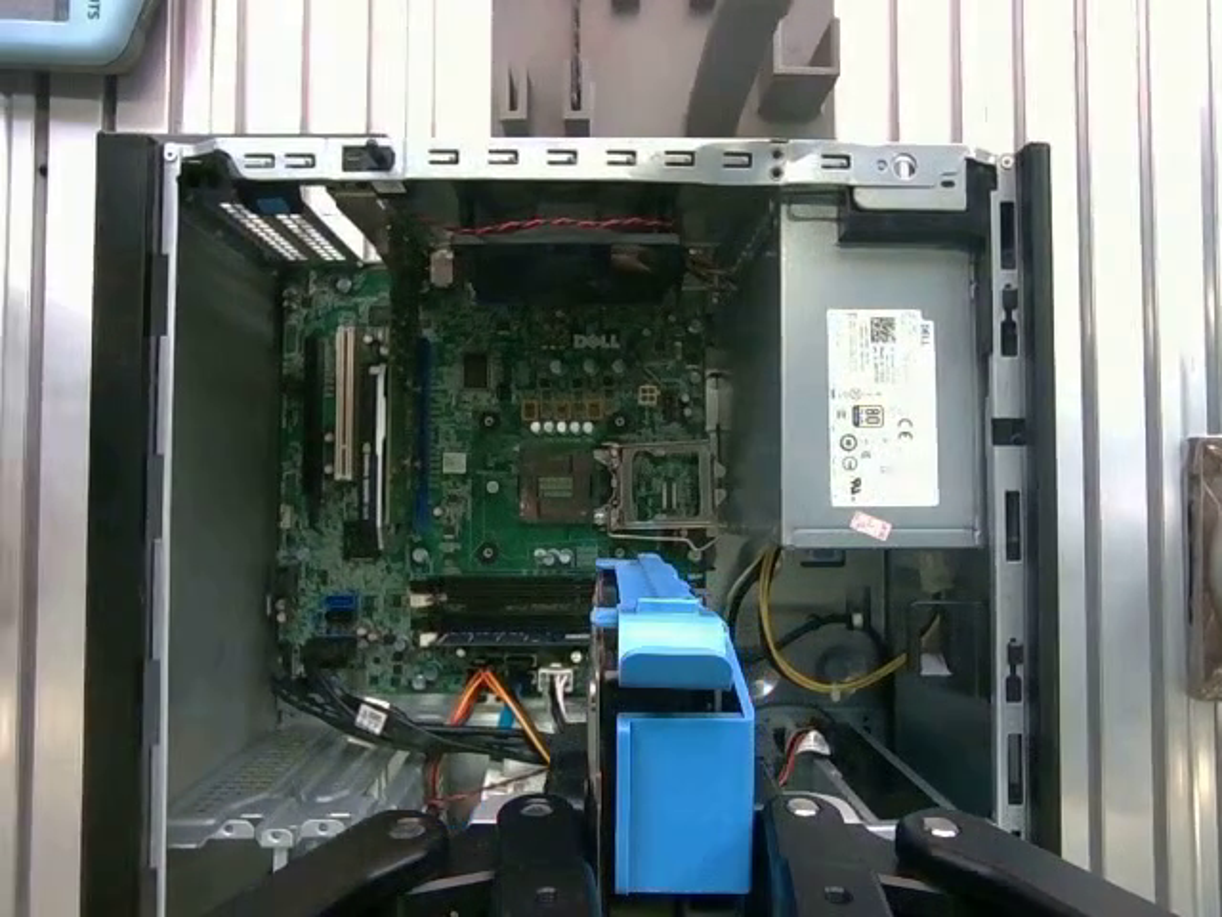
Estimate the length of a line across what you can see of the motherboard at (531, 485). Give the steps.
Physical size: about 24.4 cm
Edges: (282, 476), (715, 492)
Size in the image = sqrt((715 - 282)^2 + (492 - 476)^2) = 433 px
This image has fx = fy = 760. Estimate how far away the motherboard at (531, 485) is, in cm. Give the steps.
Depth = focal length * physical size / size in the image = 760 * 24.4 / 433 = 42.8 cm
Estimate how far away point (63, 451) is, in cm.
44.7
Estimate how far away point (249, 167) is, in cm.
27.9
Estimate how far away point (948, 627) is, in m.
0.30
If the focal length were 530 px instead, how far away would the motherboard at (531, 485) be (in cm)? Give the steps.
Depth = focal length * physical size / size in the image = 530 * 24.4 / 433 = 29.9 cm
